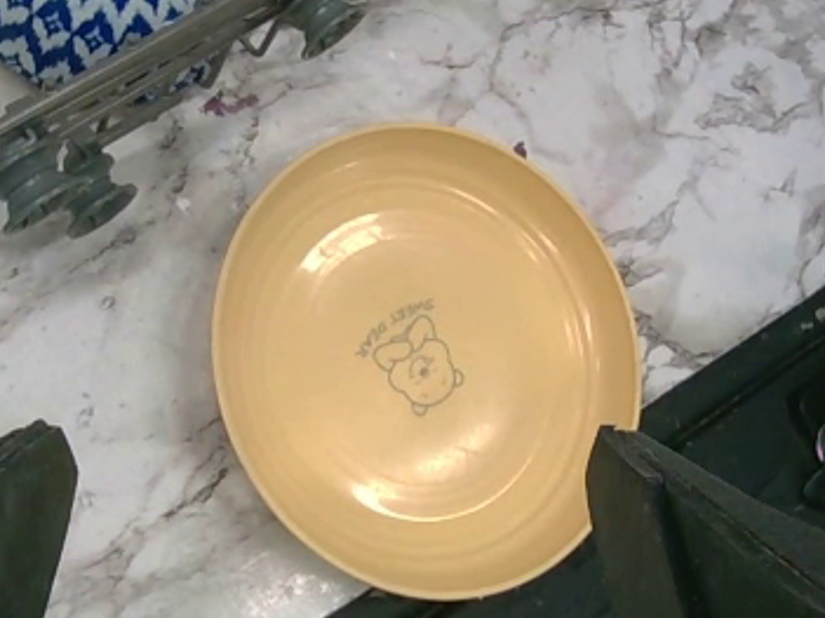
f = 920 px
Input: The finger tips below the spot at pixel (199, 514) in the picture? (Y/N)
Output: N
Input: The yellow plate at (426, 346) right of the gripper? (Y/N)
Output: Y
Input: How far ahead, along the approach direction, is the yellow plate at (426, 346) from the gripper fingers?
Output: 7.0 in
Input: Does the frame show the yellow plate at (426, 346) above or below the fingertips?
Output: above
